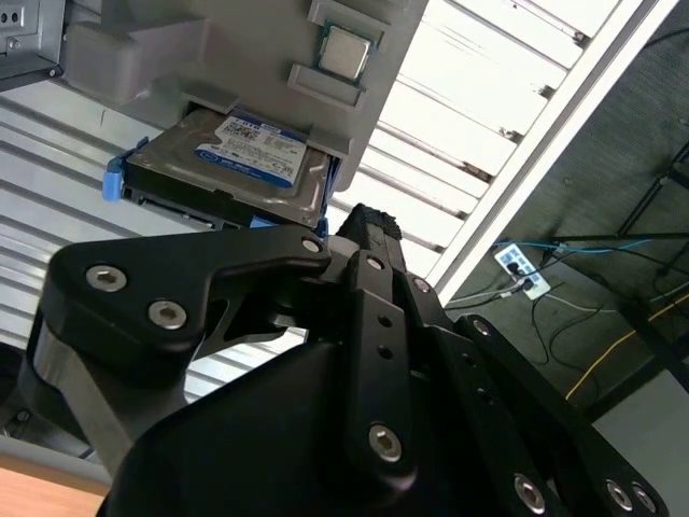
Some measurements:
How far away does the point at [429, 116] sit from the point where this was shot? Reply in plain English.
Depth: 345 millimeters.
Depth estimate for the point at [595, 450], please. Reply in plain English.
The depth is 87 millimeters.
I want to know how far the point at [254, 18] is from the camera. Reply in plain English.
Roughly 305 millimeters from the viewpoint.
Quick check: how far is the point at [560, 308] from the point at [254, 18]? Reply in plain English.
Straight line: 1459 millimeters.
Report the depth value at the point at [55, 345]. Reply in plain English.
Depth: 72 millimeters.
